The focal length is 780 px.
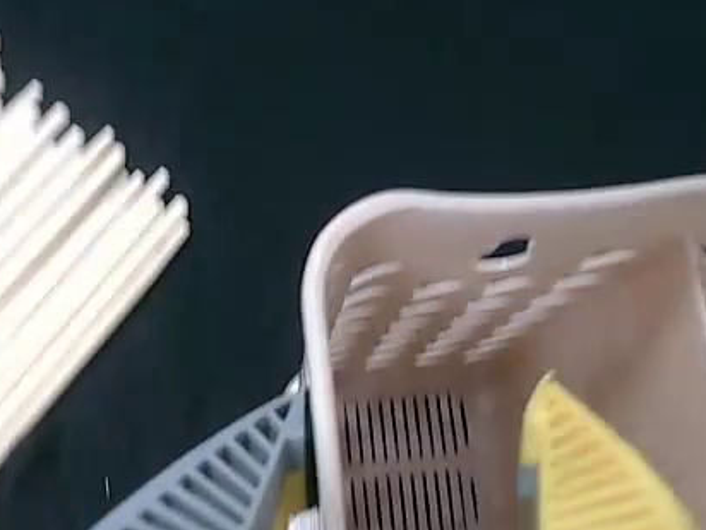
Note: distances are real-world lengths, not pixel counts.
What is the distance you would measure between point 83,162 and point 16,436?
0.319 feet

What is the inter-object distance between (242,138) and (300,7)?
0.06m

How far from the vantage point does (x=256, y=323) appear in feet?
0.88

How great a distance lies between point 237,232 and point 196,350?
4.5 cm

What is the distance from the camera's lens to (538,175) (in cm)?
30.3

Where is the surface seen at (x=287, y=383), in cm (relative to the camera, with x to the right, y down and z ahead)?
(-2.3, 4.0, 26.5)

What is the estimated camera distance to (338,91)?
0.989ft

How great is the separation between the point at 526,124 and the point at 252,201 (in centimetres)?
11.3

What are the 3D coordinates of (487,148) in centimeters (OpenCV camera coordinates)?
(5.2, -4.5, 30.3)

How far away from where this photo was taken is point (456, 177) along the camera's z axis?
29.8cm

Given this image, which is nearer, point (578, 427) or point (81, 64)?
point (578, 427)

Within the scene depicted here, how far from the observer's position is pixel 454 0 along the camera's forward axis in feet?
1.05

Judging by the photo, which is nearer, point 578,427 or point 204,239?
point 578,427

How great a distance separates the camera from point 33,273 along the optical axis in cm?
26.4

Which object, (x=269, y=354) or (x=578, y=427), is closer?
(x=578, y=427)

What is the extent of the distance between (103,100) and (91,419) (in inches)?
4.58

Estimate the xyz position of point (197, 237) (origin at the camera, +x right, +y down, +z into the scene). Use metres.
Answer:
(-0.055, -0.010, 0.277)

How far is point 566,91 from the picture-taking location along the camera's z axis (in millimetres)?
315

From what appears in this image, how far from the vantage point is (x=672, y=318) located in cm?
16.3

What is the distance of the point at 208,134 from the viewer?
0.950 feet

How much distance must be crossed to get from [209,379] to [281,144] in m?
0.09
